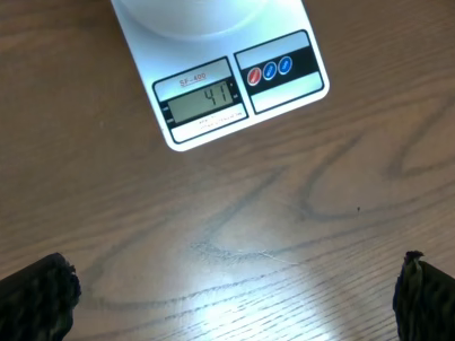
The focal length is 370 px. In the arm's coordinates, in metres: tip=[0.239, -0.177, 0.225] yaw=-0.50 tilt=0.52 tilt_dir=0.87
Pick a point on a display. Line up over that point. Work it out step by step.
Display: pixel (203, 101)
Where the gripper would land: (207, 203)
Offset right in the picture ≈ -0.005 m
Offset up in the picture ≈ 0.087 m
Picture right, in the arm's axes = (cos(yaw), sin(yaw)) = (cos(-0.50), sin(-0.50)) = (0.878, -0.479)
Picture up, in the arm's axes = (-sin(yaw), cos(yaw)) = (0.479, 0.878)
Move = offset right × picture right + offset up × picture up = -0.005 × (0.878, -0.479) + 0.087 × (0.479, 0.878) = (0.037, 0.079) m
Goal = tip + move = (0.239, -0.177) + (0.037, 0.079) = (0.276, -0.098) m
Distance to move = √(0.037² + 0.079²) = 0.087 m
Already lined up (within 0.02 m)? 0.087 ≥ 0.02, so no
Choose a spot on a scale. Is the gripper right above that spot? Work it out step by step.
Scale: pixel (222, 45)
Where the gripper would land: (207, 203)
Offset right in the picture ≈ 0.010 m
Offset up in the picture ≈ 0.133 m
Picture right, in the arm's axes = (cos(yaw), sin(yaw)) = (cos(-0.50), sin(-0.50)) = (0.878, -0.479)
Picture up, in the arm's axes = (-sin(yaw), cos(yaw)) = (0.479, 0.878)
Move = offset right × picture right + offset up × picture up = 0.010 × (0.878, -0.479) + 0.133 × (0.479, 0.878) = (0.072, 0.112) m
Goal = tip + move = (0.239, -0.177) + (0.072, 0.112) = (0.311, -0.065) m
Distance to move = √(0.072² + 0.112²) = 0.133 m
Lined up (within 0.02 m)? 0.133 ≥ 0.02, so no
